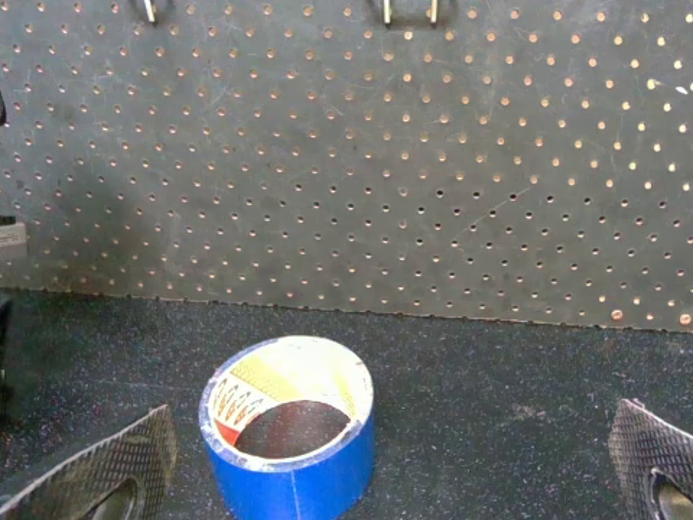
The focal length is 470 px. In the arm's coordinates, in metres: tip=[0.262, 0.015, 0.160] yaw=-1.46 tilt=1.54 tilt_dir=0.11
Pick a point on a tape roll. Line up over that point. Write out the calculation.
Tape roll: at (289, 425)
Going straight down, the gripper lands: below the image
Gap right in the image: about -0.064 m
Gap up in the image: about 0.129 m
Image right, in the arm's axes = (cos(yaw), sin(yaw)) = (cos(-1.46), sin(-1.46)) = (0.111, -0.994)
Image up, in the arm's axes = (-sin(yaw), cos(yaw)) = (0.994, 0.111)
Move = gap right * image right + gap up * image up = -0.064 * (0.111, -0.994) + 0.129 * (0.994, 0.111) = (0.121, 0.078) m
Target = tip + move = (0.262, 0.015) + (0.121, 0.078) = (0.383, 0.093) m
Distance to move = sqrt(0.121^2 + 0.078^2) = 0.144 m
Lined up already (within 0.02 m)? 0.144 >= 0.02, so no
